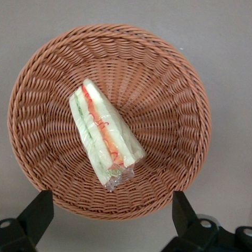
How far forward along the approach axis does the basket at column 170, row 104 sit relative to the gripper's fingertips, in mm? The forward distance from the fingertips along the tool axis to the basket at column 170, row 104 is 169 millimetres.
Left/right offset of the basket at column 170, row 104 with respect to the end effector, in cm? Relative to the jaws, the side-to-side position of the basket at column 170, row 104 is 7.7 centimetres to the right.
